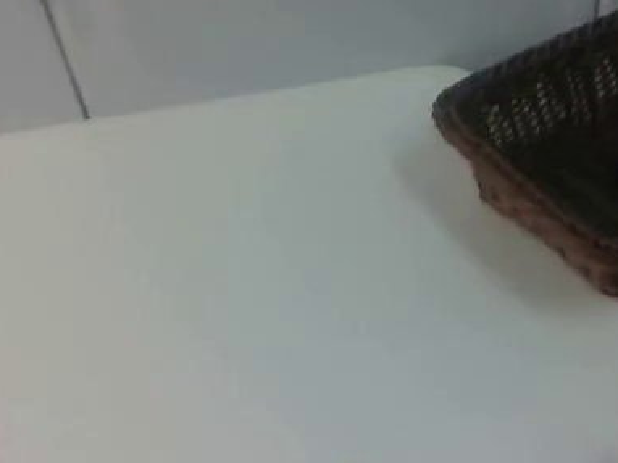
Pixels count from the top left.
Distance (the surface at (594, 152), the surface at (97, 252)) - 13 inches
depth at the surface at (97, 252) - 26 inches
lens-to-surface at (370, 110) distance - 29 inches
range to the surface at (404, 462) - 20 inches
